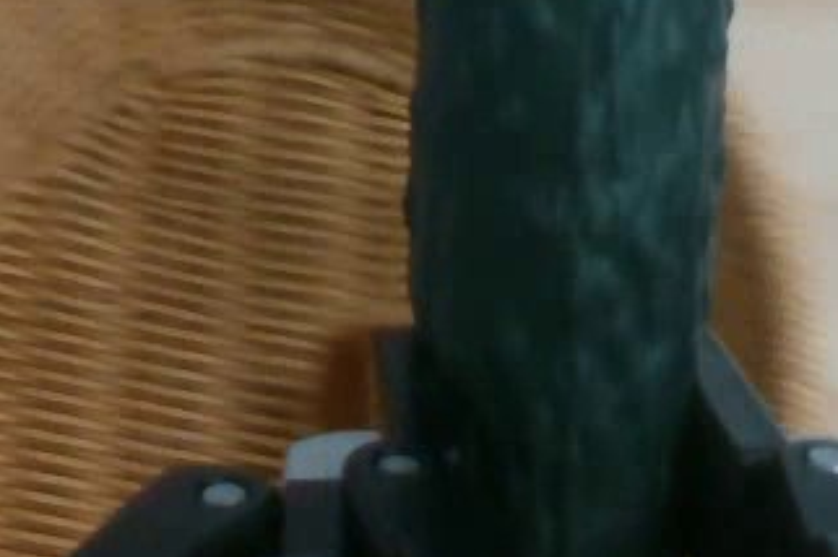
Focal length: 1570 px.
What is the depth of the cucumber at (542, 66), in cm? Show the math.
Physical span ≈ 2.9 cm
Edges: (423, 55), (723, 83)
Span in pixels = √((723 − 423)² + (83 − 55)²) = 301 px
Distance from the camera = focal length × physical span ÷ span in pixels = 1570 × 2.9 ÷ 301 = 15.1 cm
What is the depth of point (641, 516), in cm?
15.2
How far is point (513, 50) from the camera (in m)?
0.15
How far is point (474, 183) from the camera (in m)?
0.15
